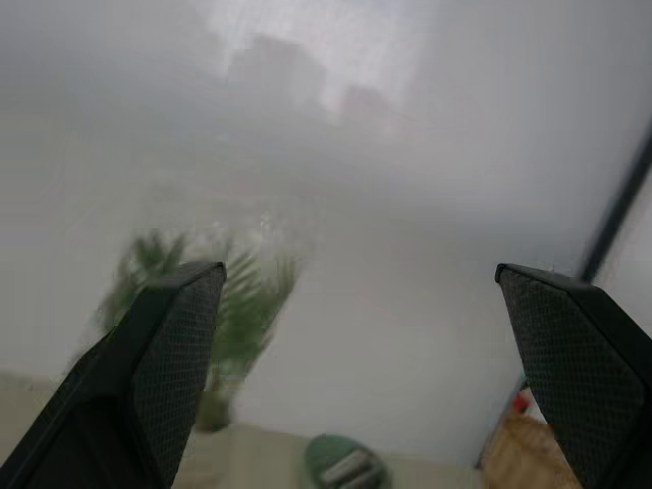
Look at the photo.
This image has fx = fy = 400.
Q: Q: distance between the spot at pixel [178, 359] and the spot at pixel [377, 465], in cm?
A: 60.0 cm
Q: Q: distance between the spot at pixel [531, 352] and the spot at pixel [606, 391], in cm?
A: 2.5 cm
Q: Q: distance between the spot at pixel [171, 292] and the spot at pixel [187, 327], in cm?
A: 0.8 cm
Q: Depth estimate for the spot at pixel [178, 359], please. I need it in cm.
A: 7.5 cm
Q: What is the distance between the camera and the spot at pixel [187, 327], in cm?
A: 7.9 cm
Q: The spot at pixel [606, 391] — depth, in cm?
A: 6.6 cm
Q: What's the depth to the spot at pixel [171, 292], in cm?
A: 7.5 cm
